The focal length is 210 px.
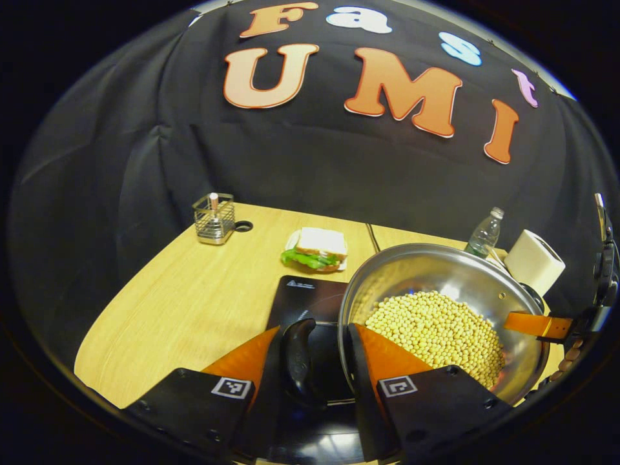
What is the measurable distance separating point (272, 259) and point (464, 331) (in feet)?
1.290

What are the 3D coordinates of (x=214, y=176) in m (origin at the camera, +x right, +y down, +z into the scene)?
(-0.355, -0.235, 0.680)

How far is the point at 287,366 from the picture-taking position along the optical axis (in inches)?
3.37

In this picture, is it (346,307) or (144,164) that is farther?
(144,164)

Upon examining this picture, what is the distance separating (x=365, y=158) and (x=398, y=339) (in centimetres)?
54.6

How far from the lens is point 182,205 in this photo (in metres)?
0.705

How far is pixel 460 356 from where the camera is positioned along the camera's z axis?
0.135m

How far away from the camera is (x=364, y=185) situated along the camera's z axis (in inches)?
24.06

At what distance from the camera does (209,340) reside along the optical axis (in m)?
0.244

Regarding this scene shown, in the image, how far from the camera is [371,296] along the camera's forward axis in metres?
0.202

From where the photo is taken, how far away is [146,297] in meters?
0.281

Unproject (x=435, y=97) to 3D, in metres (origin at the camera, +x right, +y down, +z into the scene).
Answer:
(0.371, -0.460, 0.396)

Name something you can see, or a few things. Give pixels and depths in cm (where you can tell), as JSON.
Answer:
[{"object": "black loop handle", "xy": [298, 355], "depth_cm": 9.5}, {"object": "wire holder", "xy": [214, 218]}, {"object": "round stainless-steel pot", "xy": [448, 284], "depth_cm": 23.0}, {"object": "light wooden worktop", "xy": [183, 303], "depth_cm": 29.5}, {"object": "flat black induction cooktop", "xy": [306, 297]}]

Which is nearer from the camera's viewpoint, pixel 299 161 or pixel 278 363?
pixel 278 363

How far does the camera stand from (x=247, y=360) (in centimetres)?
8.3

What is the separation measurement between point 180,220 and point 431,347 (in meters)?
0.904

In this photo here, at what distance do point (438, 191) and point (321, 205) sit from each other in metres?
0.397

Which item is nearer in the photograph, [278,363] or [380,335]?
[278,363]
